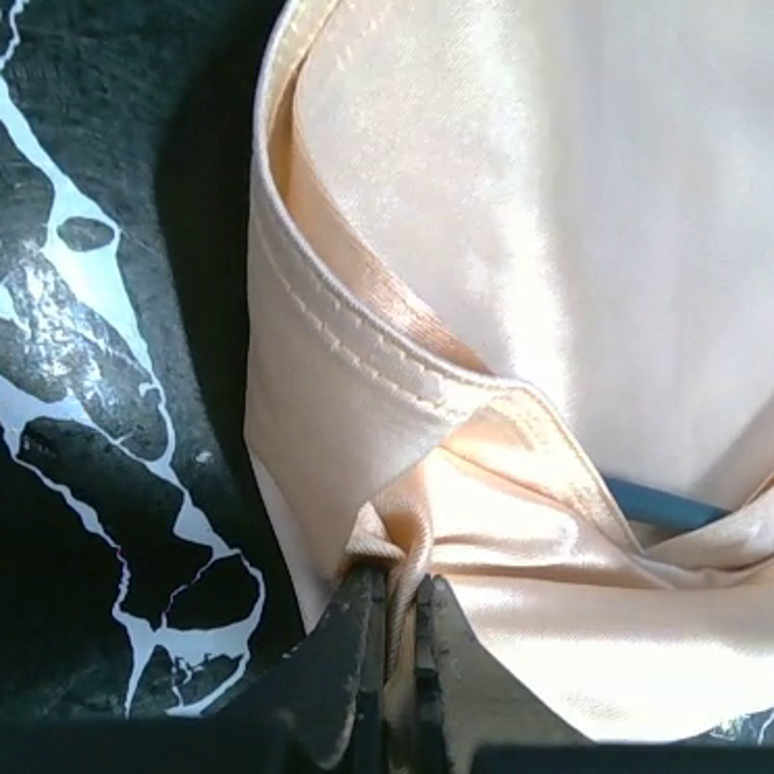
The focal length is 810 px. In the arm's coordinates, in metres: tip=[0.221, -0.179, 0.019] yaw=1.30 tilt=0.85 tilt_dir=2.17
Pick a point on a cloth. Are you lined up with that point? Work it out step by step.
Cloth: at (654, 234)
Where the gripper would land, going straight down: (374, 572)
Gap right in the picture ≈ 0.074 m
Gap up in the picture ≈ 0.065 m
Picture right, in the arm's axes = (cos(yaw), sin(yaw)) = (cos(1.30), sin(1.30)) = (0.267, 0.964)
Picture up, in the arm's axes = (-sin(yaw), cos(yaw)) = (-0.964, 0.267)
Move = gap right * picture right + gap up * picture up = 0.074 * (0.267, 0.964) + 0.065 * (-0.964, 0.267) = (-0.043, 0.089) m
New position = tip + move = (0.221, -0.179) + (-0.043, 0.089) = (0.178, -0.090) m
Distance to move = sqrt((-0.043)^2 + 0.089^2) = 0.099 m
Lined up (within 0.02 m)? 0.099 >= 0.02, so no
